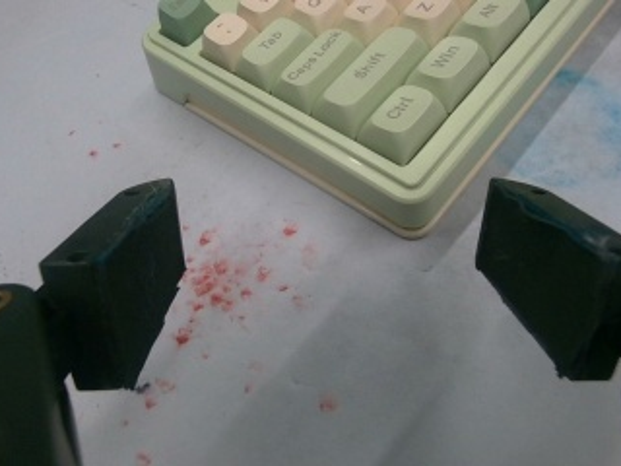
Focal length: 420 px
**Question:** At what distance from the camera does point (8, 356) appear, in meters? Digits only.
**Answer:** 0.059

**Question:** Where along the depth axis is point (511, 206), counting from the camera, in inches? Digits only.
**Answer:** 3.6

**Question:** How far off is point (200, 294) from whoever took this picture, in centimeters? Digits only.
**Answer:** 14.4

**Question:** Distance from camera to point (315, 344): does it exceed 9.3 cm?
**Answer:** Yes

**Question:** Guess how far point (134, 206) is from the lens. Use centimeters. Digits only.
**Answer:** 9.0

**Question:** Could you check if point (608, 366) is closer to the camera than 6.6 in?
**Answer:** Yes

